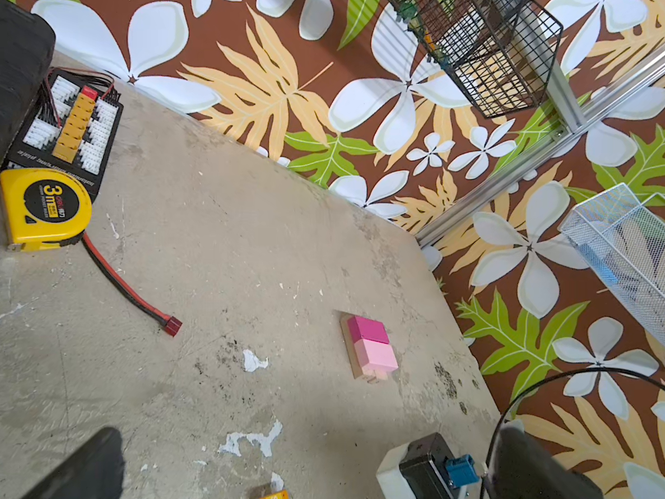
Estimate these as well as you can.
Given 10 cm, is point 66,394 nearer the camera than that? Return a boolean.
False

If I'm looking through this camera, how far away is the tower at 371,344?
Approximately 47.5 cm.

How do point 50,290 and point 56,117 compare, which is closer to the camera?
Point 50,290 is in front.

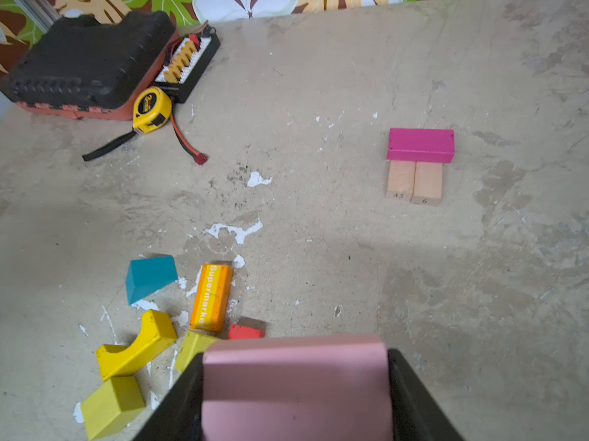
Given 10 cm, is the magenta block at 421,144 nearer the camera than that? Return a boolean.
False

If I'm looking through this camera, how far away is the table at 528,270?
Approximately 22.8 cm.

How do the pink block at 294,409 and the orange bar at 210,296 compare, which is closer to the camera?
The pink block is in front.

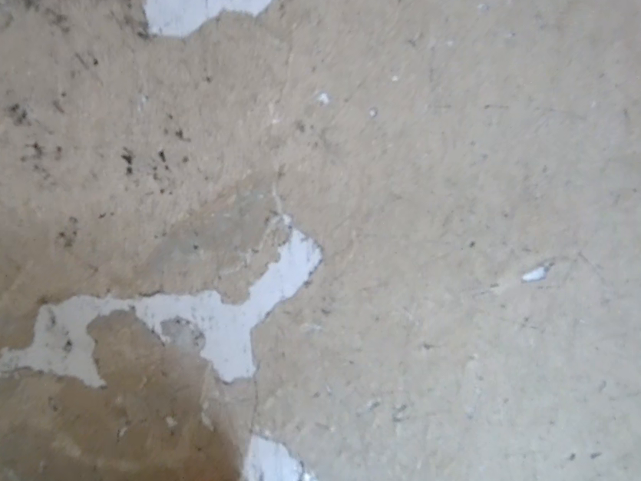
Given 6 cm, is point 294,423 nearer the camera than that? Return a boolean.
False

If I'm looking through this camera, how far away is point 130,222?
Approximately 10.0 cm.

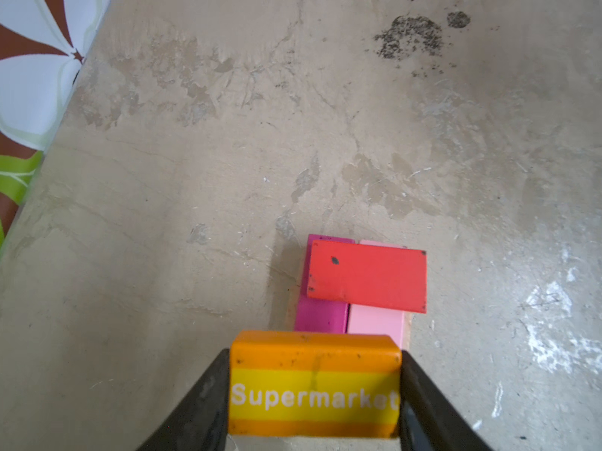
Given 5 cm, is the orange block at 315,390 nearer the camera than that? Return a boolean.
False

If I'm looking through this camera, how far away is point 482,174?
Approximately 17.4 cm.

